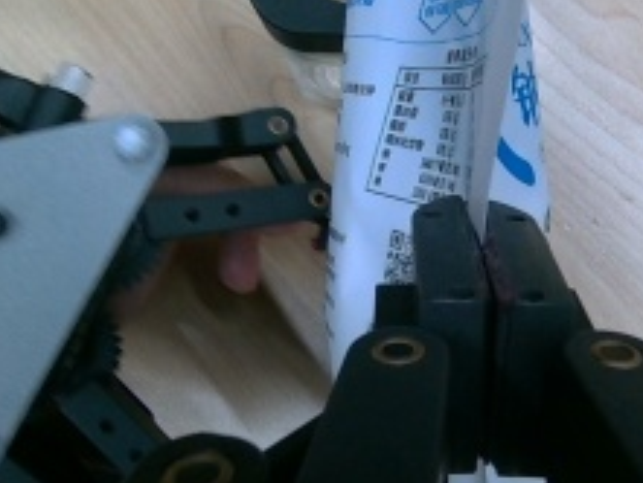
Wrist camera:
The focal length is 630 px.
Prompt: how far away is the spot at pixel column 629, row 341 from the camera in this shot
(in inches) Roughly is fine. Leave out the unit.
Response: 3

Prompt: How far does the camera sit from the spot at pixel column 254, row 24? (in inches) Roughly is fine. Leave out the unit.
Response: 10

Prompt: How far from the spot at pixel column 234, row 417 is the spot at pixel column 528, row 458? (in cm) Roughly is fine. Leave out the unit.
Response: 19

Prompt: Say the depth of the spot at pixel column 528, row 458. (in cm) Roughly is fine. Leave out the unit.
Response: 8

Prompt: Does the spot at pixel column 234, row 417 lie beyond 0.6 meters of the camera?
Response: nope

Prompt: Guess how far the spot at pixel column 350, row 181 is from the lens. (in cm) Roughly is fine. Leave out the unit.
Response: 14

